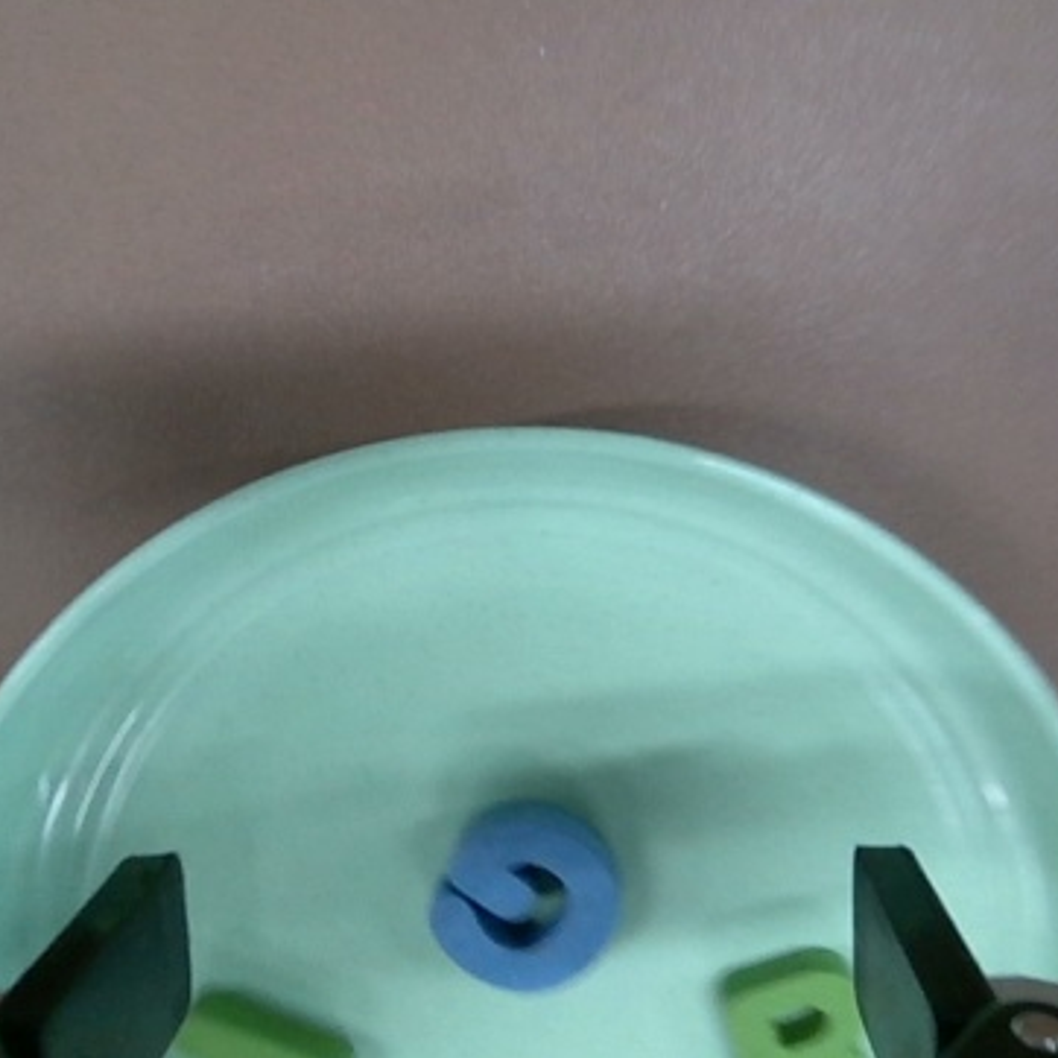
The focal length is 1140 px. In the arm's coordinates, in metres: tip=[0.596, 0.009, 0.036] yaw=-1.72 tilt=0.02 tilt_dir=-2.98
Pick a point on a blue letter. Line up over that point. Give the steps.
Blue letter: at (524, 892)
Going straight down, the gripper lands at: (529, 775)
Error right in the image: about -0.001 m
Error up in the image: about -0.017 m
Image right, in the arm's axes = (cos(yaw), sin(yaw)) = (cos(-1.72), sin(-1.72)) = (-0.149, -0.989)
Image up, in the arm's axes = (-sin(yaw), cos(yaw)) = (0.989, -0.149)
Move = error right * image right + error up * image up = -0.001 * (-0.149, -0.989) + (-0.017) * (0.989, -0.149) = (-0.017, 0.004) m
New position = tip + move = (0.596, 0.009) + (-0.017, 0.004) = (0.579, 0.013) m
Length of the move = sqrt((-0.017)^2 + 0.004^2) = 0.017 m
Already lined up (within 0.02 m)? 0.017 < 0.02, so yes
